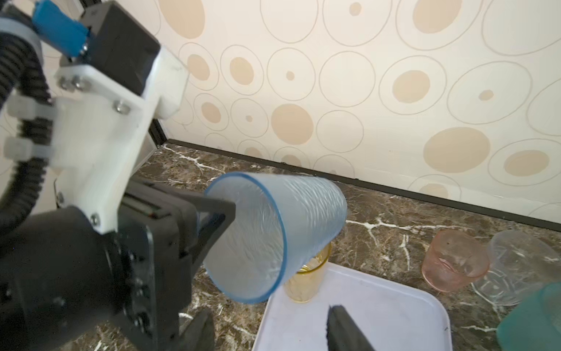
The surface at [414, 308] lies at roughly 15.6 inches from the camera.
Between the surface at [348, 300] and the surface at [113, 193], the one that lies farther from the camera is the surface at [348, 300].
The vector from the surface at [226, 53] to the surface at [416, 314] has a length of 22.5 inches.
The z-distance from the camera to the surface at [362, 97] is 19.2 inches.
